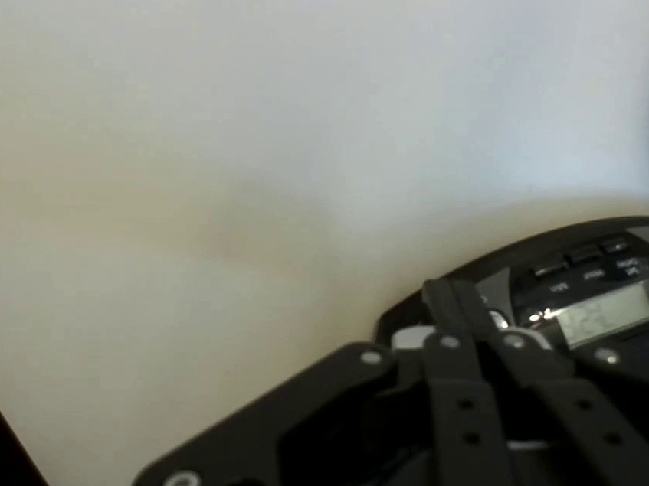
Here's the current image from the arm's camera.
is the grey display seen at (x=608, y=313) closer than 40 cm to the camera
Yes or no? Yes.
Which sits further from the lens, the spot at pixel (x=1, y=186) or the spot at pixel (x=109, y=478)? The spot at pixel (x=109, y=478).
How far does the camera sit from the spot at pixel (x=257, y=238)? 17 cm.
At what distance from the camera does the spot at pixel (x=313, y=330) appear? 19 cm.
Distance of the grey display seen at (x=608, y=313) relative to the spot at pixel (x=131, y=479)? 17 cm.
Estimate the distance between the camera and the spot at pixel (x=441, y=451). 8 cm.
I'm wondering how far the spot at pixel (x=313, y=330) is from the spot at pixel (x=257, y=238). 4 cm.
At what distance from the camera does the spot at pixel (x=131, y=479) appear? 19 cm.
